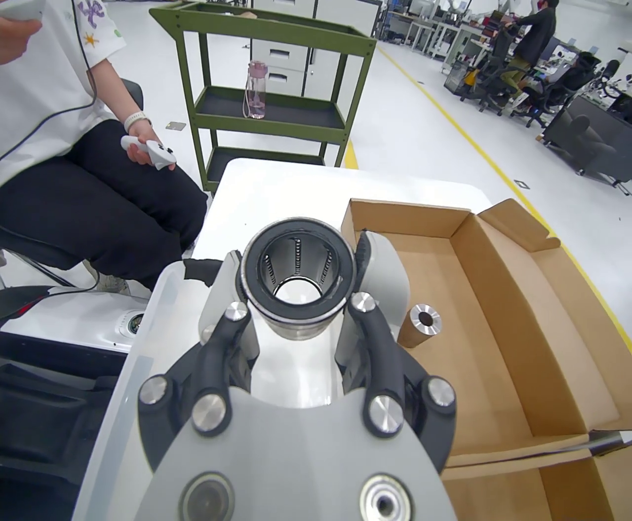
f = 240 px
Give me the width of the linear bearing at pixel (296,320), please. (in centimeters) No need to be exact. The width across the linear bearing at pixel (296,320) works out to 5 centimeters.
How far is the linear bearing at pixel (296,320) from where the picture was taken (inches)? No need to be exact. The depth of the linear bearing at pixel (296,320) is 4 inches.
